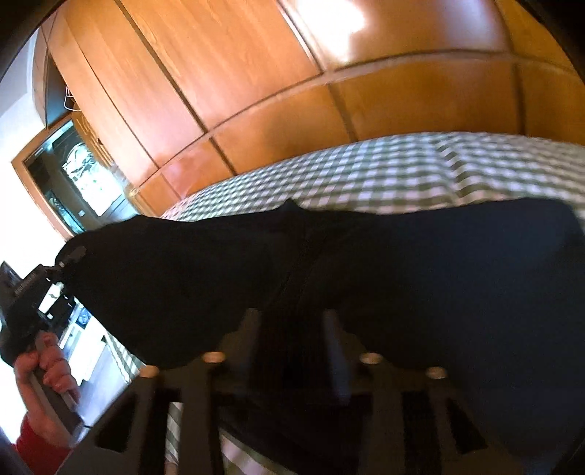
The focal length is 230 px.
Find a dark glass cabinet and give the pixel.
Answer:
(73, 172)

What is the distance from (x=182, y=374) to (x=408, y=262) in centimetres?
16.1

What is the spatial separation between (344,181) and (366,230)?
0.130 meters

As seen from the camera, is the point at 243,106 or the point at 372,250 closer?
the point at 372,250

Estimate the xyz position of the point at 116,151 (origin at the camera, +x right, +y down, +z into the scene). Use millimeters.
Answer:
(-825, -479, 724)

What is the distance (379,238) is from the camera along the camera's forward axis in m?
0.181

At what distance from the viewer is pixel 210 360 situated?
74mm

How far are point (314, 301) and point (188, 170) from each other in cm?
70.1

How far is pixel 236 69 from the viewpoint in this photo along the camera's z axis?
0.353 metres

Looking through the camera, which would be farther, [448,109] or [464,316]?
[448,109]

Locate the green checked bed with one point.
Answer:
[384, 175]

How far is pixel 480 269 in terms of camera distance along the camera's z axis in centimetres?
12.0

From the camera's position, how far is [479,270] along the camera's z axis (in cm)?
12.0

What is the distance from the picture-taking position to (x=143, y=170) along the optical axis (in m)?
0.758

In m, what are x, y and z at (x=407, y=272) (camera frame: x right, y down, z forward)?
(0.085, 0.014, 0.149)

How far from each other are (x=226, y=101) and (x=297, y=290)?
1.613 feet

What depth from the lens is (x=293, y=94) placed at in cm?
36.9

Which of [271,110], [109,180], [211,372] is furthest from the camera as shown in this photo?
[109,180]

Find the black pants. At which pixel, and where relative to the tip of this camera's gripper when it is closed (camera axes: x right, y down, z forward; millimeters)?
(402,270), offset (81, -24, 23)

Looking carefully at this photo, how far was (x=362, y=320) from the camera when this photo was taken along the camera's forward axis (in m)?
0.140
